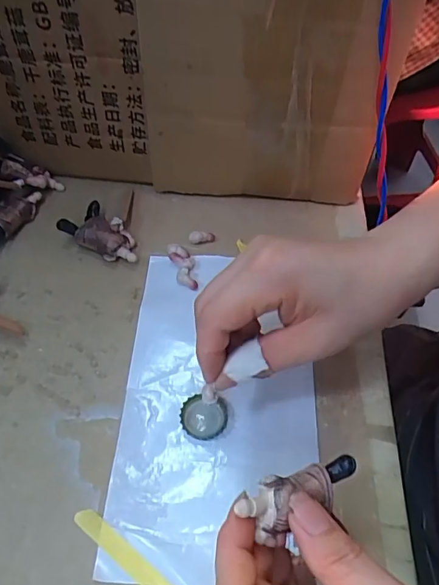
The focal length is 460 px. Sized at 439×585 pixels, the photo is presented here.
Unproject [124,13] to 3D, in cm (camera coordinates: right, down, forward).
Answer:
(-6.1, -17.9, 29.8)

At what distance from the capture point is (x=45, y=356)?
30.8 cm

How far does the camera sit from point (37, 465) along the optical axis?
0.267 metres

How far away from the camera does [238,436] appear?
0.282m

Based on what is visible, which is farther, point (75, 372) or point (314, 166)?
point (314, 166)

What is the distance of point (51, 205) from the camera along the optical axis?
39.3 cm

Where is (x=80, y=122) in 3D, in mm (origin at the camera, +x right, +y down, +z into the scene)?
(-108, -133, 362)

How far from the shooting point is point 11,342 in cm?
31.2

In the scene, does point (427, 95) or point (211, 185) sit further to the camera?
point (427, 95)

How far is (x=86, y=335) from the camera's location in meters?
0.318

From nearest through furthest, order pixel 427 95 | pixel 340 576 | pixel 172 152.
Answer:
1. pixel 340 576
2. pixel 172 152
3. pixel 427 95

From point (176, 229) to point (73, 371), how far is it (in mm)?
140

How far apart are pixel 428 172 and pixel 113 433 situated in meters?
1.534

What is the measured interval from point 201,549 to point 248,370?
9.7 centimetres

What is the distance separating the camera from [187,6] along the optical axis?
0.279 metres

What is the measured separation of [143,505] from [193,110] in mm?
260

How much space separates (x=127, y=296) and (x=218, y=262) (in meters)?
0.076

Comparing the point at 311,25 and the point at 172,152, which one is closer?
the point at 311,25

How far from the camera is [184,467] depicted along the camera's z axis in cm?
26.8

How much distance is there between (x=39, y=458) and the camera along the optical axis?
26.9cm

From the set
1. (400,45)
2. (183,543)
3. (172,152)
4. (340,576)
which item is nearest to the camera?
(340,576)

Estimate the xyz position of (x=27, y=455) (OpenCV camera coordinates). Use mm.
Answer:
(-112, 95, 270)
